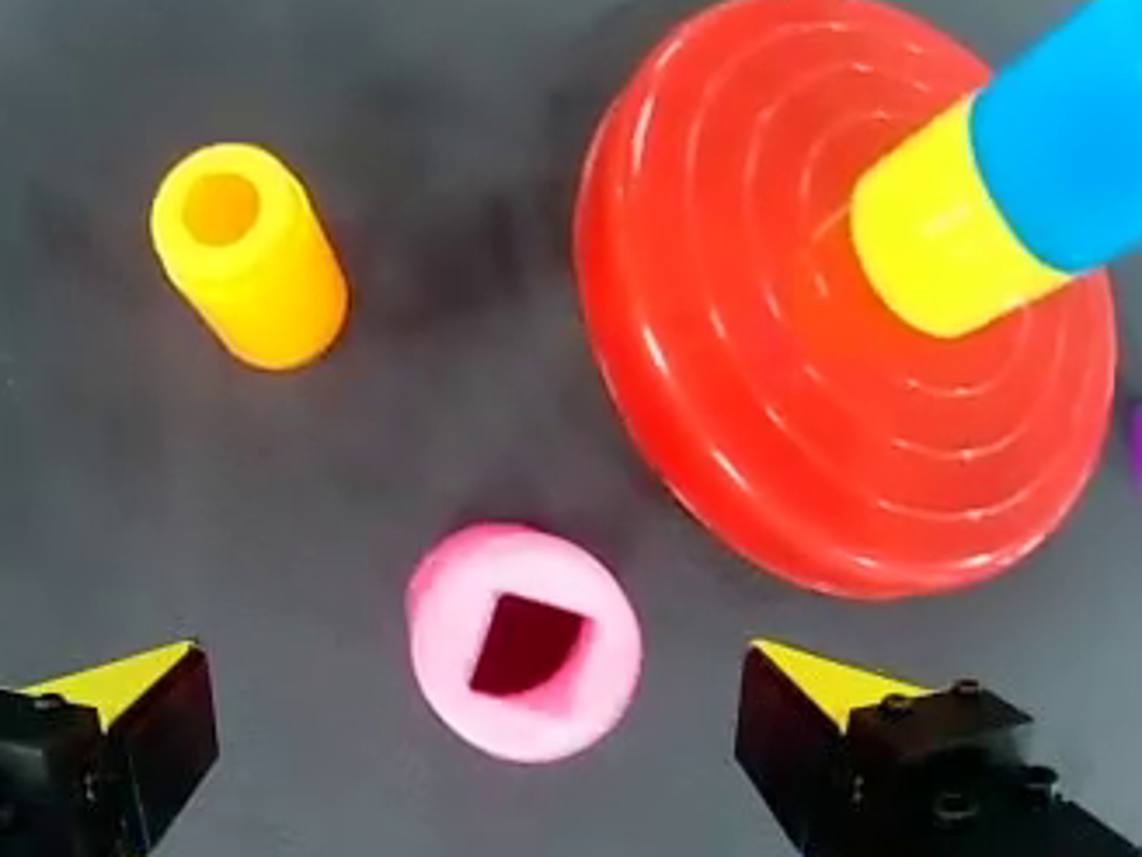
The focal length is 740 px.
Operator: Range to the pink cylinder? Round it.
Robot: 4 inches
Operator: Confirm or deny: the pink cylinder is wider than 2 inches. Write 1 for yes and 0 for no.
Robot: 0
